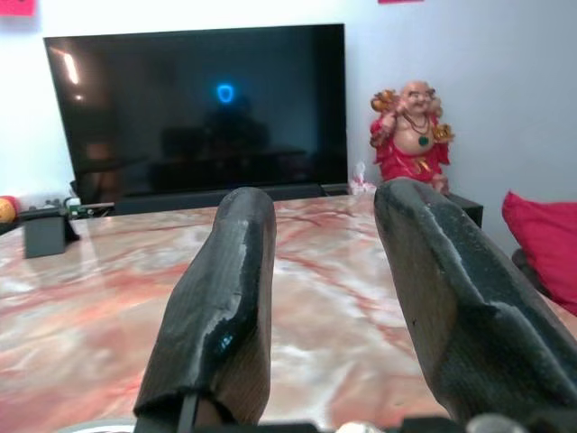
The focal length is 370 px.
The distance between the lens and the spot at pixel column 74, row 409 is 28.0 cm.
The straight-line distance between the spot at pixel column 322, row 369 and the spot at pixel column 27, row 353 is 29.3 cm.
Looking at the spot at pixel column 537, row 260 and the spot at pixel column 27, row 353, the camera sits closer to the spot at pixel column 27, row 353.
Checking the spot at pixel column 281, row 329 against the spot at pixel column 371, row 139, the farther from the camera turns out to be the spot at pixel column 371, row 139.
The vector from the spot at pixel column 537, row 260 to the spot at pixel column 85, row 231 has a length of 103.4 cm.
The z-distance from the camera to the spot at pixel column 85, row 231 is 78.0 cm.
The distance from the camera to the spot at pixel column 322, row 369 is 29.8 cm.
